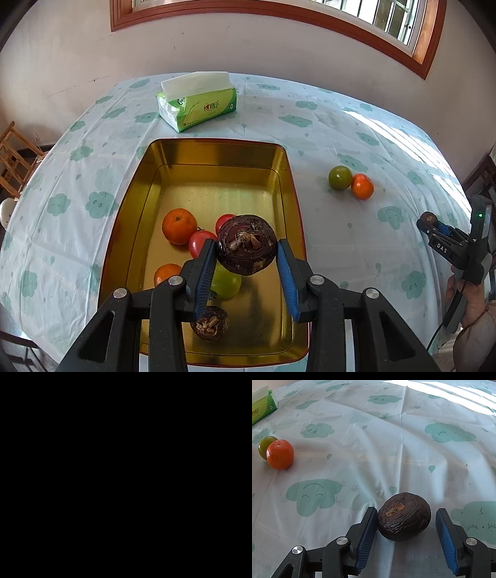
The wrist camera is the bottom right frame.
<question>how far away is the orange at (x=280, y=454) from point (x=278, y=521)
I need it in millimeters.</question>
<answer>About 79 mm.</answer>
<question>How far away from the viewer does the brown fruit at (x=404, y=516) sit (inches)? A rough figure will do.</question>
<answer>About 4 in.</answer>
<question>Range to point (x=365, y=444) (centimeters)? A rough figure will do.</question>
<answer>About 19 cm.</answer>
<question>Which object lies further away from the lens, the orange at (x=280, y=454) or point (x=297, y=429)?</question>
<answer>Point (x=297, y=429).</answer>
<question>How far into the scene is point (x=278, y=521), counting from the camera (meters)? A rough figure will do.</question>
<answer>About 0.14 m.</answer>
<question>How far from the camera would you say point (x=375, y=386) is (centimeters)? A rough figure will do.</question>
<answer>About 32 cm.</answer>
